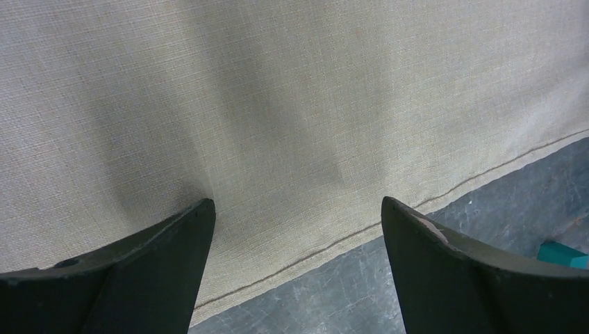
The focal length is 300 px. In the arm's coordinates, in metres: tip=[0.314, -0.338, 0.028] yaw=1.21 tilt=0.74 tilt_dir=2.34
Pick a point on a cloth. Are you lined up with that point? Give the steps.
Cloth: pixel (295, 109)
Where the gripper would land if it went straight down: (282, 194)
Error right in the image: about 0.007 m
Error up in the image: about 0.046 m
Image right, in the arm's axes = (cos(yaw), sin(yaw)) = (cos(1.21), sin(1.21)) = (0.353, 0.936)
Image up, in the arm's axes = (-sin(yaw), cos(yaw)) = (-0.936, 0.353)
Move = error right * image right + error up * image up = 0.007 * (0.353, 0.936) + 0.046 * (-0.936, 0.353) = (-0.041, 0.023) m
Goal = tip + move = (0.314, -0.338) + (-0.041, 0.023) = (0.273, -0.315) m
Distance to move = sqrt((-0.041)^2 + 0.023^2) = 0.047 m
Lined up (within 0.02 m)? 0.047 >= 0.02, so no
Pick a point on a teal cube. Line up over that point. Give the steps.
Teal cube: pixel (555, 253)
Where the gripper would land if it went straight down: (282, 194)
Error right in the image: about 0.258 m
Error up in the image: about -0.086 m
Image right, in the arm's axes = (cos(yaw), sin(yaw)) = (cos(1.21), sin(1.21)) = (0.353, 0.936)
Image up, in the arm's axes = (-sin(yaw), cos(yaw)) = (-0.936, 0.353)
Move = error right * image right + error up * image up = 0.258 * (0.353, 0.936) + (-0.086) * (-0.936, 0.353) = (0.172, 0.211) m
Goal = tip + move = (0.314, -0.338) + (0.172, 0.211) = (0.486, -0.127) m
Distance to move = sqrt(0.172^2 + 0.211^2) = 0.272 m
Already lined up (within 0.02 m)? 0.272 >= 0.02, so no
